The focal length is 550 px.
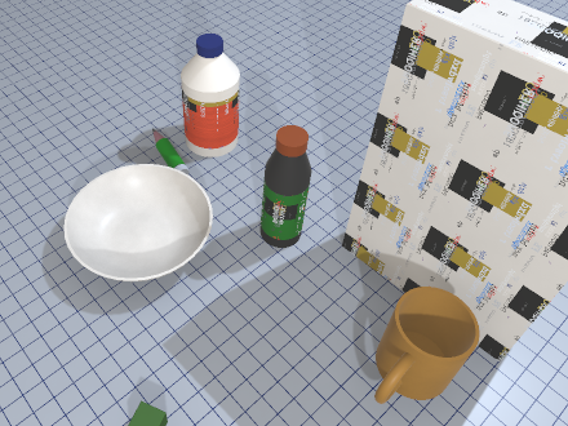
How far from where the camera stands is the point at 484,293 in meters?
0.515

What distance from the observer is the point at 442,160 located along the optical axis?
45.8cm

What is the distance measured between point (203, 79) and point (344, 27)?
0.380 meters

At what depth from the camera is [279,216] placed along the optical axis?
0.572 m

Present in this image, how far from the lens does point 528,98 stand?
0.379 meters

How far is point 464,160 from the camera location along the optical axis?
0.444 m

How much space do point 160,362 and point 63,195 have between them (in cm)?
24.4

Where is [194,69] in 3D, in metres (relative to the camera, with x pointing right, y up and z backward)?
(-0.102, 0.164, -0.610)

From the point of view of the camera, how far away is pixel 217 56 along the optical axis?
1.971 feet

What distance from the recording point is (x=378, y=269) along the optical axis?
0.600 metres

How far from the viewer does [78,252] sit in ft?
1.797

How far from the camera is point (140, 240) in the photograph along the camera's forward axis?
598mm

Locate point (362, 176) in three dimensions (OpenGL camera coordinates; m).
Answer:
(0.072, 0.036, -0.533)

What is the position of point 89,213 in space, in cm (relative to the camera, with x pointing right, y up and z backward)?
(-21.6, -0.1, -59.4)

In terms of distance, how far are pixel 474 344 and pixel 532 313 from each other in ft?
0.191
